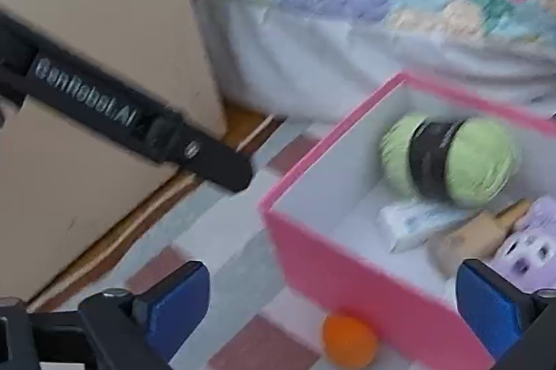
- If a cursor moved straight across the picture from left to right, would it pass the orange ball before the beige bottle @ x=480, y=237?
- Yes
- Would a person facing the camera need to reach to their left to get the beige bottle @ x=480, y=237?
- Yes
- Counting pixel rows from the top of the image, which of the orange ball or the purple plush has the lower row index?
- The purple plush
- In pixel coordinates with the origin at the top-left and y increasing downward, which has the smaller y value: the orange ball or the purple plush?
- The purple plush
